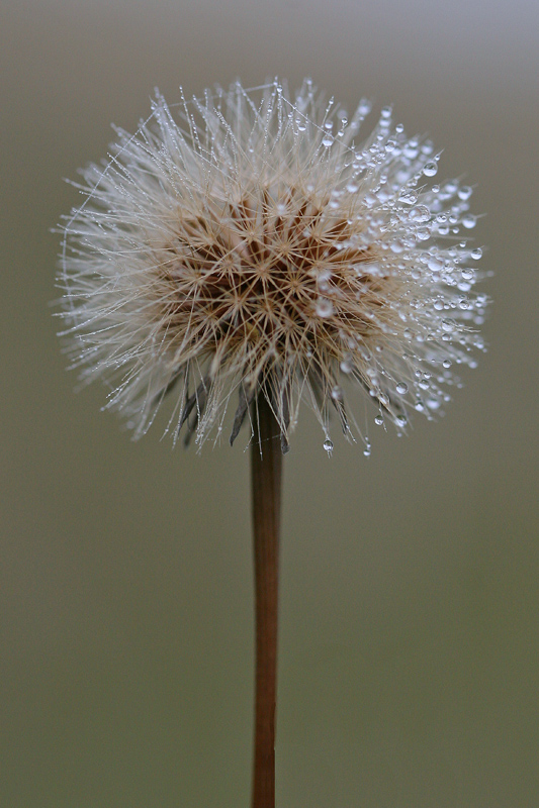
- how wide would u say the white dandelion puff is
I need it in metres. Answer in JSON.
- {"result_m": 0.039}
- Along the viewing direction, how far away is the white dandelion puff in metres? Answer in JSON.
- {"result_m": 0.086}
